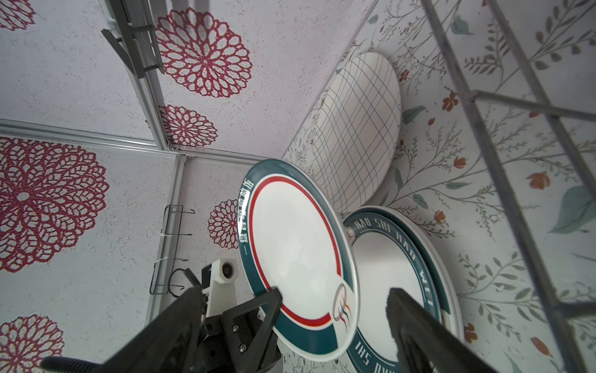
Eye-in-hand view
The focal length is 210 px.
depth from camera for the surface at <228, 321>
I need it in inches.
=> Approx. 8.8 inches.
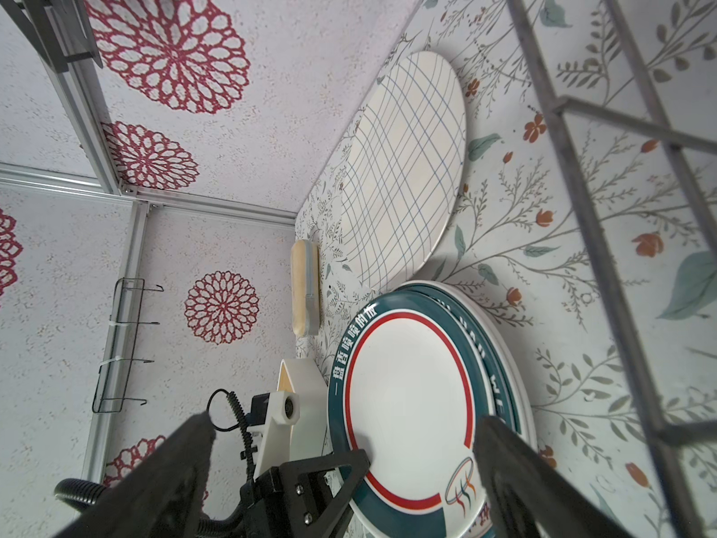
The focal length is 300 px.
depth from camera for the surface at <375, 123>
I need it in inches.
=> Approx. 16.6 inches.
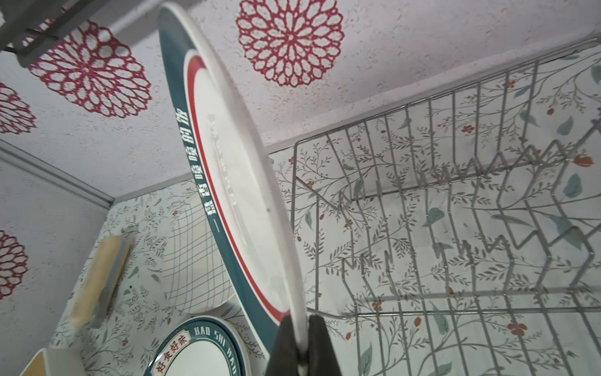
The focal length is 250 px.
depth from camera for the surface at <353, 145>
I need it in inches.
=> Approx. 18.9 inches.
